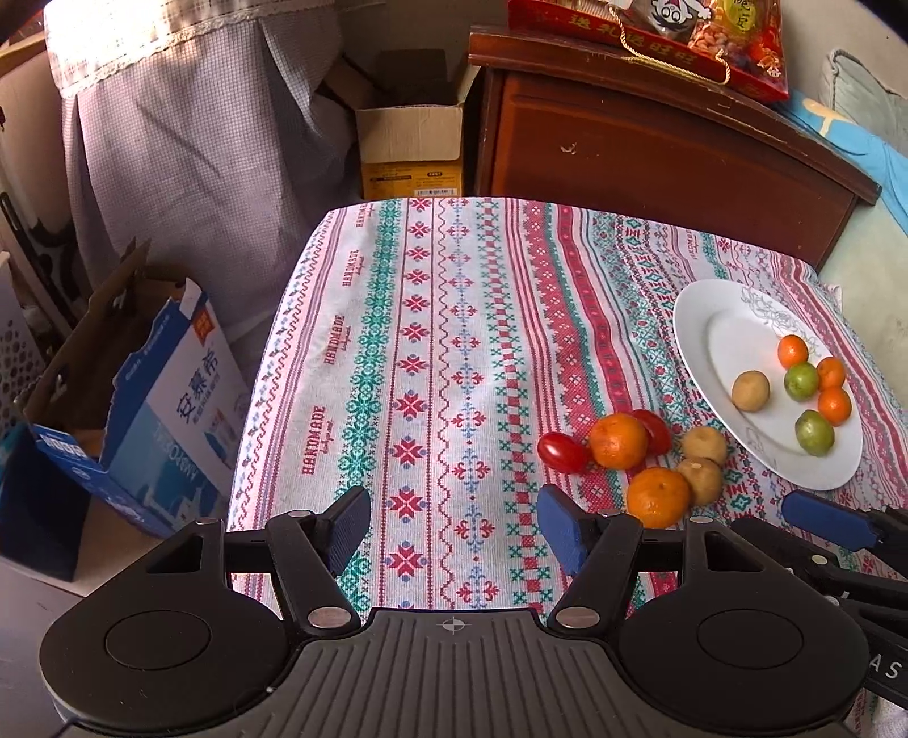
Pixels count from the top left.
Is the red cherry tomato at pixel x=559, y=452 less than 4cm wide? yes
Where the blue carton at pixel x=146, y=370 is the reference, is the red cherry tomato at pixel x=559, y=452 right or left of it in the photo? right
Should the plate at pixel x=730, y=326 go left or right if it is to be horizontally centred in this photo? left
